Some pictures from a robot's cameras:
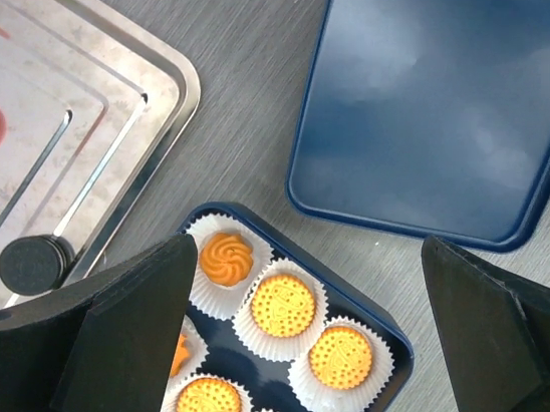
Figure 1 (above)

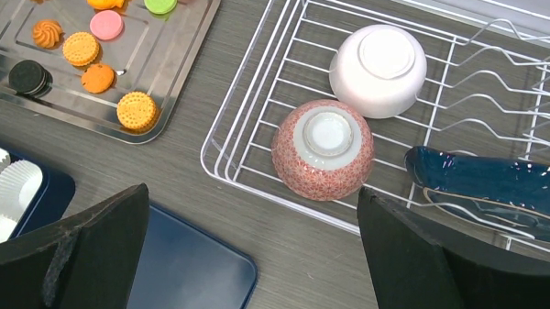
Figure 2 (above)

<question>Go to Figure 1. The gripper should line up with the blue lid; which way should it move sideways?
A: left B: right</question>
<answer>B: right</answer>
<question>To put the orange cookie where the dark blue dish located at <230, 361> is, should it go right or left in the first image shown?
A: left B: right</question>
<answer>A: left</answer>
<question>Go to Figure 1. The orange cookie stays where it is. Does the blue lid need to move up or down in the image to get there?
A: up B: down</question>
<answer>B: down</answer>
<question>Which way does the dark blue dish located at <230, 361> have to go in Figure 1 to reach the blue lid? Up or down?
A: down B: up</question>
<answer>B: up</answer>
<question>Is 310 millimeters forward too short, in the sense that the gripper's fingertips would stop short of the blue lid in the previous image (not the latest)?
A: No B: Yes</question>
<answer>A: No</answer>
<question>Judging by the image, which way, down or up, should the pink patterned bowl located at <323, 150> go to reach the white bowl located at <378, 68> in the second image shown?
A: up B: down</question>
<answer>A: up</answer>
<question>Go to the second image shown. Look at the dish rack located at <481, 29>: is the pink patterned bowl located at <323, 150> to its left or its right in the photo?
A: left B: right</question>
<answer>A: left</answer>
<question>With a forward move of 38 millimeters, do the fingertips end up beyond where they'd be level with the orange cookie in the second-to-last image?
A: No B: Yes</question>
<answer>B: Yes</answer>
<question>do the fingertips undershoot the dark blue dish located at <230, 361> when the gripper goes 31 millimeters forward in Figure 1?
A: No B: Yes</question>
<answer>A: No</answer>
